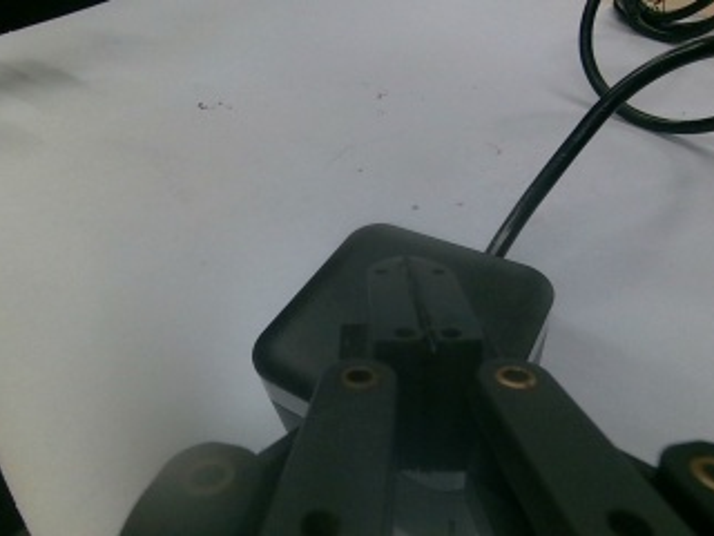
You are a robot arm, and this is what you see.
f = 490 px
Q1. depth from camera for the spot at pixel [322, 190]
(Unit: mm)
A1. About 257 millimetres

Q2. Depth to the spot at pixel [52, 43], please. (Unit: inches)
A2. About 19.2 inches

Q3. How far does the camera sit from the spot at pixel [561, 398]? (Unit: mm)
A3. About 66 millimetres

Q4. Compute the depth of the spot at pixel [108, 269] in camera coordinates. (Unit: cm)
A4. About 23.6 centimetres

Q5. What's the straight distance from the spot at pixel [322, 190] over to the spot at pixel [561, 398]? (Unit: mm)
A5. About 205 millimetres

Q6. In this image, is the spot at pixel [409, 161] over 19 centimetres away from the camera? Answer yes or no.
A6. Yes

